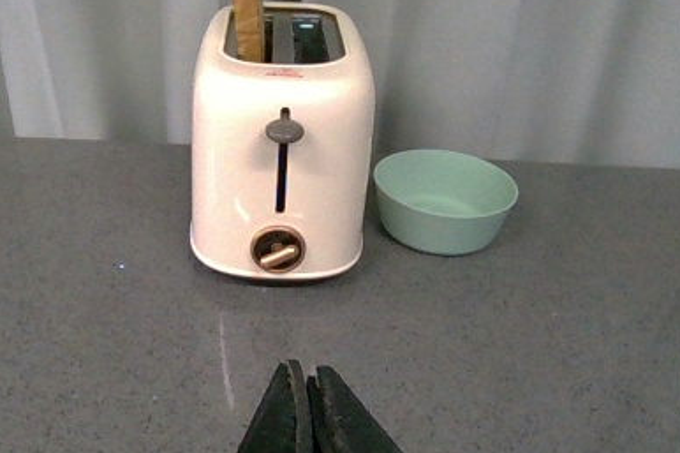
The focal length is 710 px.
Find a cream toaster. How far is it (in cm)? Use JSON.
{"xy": [282, 126], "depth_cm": 44.9}
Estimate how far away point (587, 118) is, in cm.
73.4
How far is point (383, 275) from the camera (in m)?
0.56
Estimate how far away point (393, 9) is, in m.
0.69
